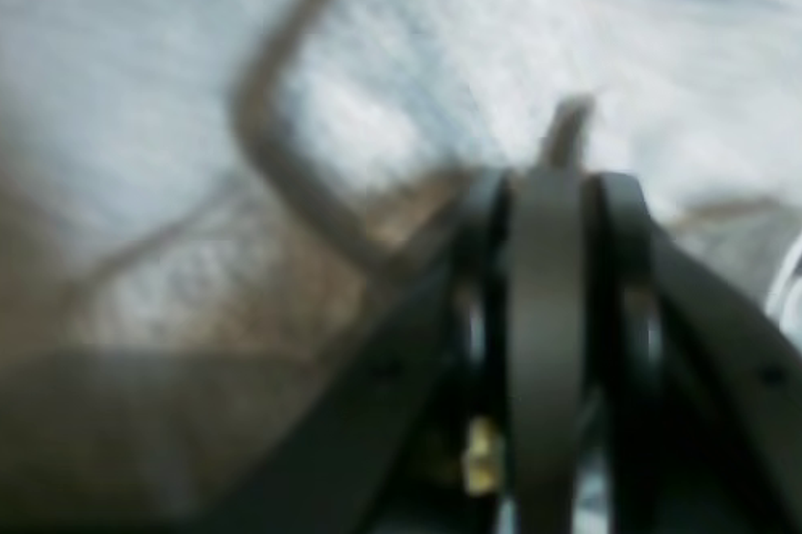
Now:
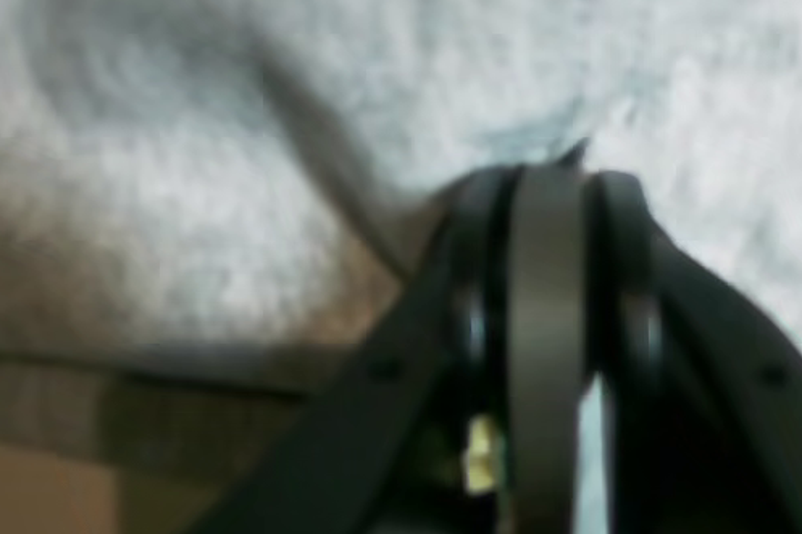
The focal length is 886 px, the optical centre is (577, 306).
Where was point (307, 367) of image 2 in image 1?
out of view
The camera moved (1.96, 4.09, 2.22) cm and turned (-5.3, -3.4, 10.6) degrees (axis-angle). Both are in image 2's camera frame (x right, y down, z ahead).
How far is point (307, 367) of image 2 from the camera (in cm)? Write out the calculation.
Match in image 1: out of view, so can't triangulate
Depth ≈ 12.2 cm
